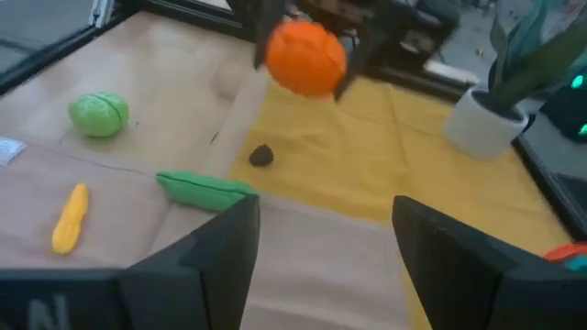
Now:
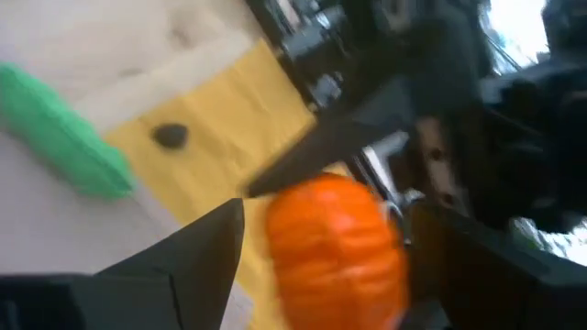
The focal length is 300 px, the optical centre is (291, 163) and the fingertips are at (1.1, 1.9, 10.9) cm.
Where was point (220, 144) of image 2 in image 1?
[298, 141]
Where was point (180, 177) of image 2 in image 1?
[285, 177]
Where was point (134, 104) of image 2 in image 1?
[228, 153]
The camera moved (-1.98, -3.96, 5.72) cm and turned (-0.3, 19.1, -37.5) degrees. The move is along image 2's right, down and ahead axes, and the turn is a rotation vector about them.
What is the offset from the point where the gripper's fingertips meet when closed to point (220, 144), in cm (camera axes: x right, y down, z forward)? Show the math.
In image 1: (298, 141)
Lens distortion: small
Without the rotation = (298, 141) rotated by (0.3, -19.1, 37.5) degrees = (216, 115)
Parallax in y = 115 − 144 = -29 px
Pixels from centre = 115 − 163 = -48 px
Depth = (focal length × move down − pixels from centre × move ahead) / parallax = (300 × (-3.96) − (-48) × 5.72) / (-29) = (-1188 − (-274.56)) / (-29) = -913.44 / (-29) = 31.5 cm
Right of the camera = (x − centre x) × depth / focal length = (220 − 291) × 31.5 / 300 = -7.5 cm
Down from the camera = (y − centre y) × depth / focal length = (144 − 163) × 31.5 / 300 = -2.0 cm
Offset = (right, down, depth) − fingertips = (-7.5, -2.0, 31.5) − (1.1, 1.9, 10.9) = (-8.6, -3.9, 20.6) cm
Between the fingers? no
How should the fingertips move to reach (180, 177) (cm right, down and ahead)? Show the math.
In image 1: (285, 177)
Lens distortion: small
Without the rotation = (285, 177) rotated by (0.3, -19.1, 37.5) degrees = (180, 136)
Parallax in y = 136 − 177 = -41 px
Pixels from centre = 136 − 163 = -27 px
Depth = (focal length × move down − pixels from centre × move ahead) / parallax = (300 × (-3.96) − (-27) × 5.72) / (-41) = (-1188 − (-154.44)) / (-41) = -1033.56 / (-41) = 25.2 cm
Right of the camera = (x − centre x) × depth / focal length = (180 − 291) × 25.2 / 300 = -9.3 cm
Down from the camera = (y − centre y) × depth / focal length = (177 − 163) × 25.2 / 300 = 1.2 cm
Offset = (right, down, depth) − fingertips = (-9.3, 1.2, 25.2) − (1.1, 1.9, 10.9) = (-10.4, -0.7, 14.3) cm
Between the fingers? no
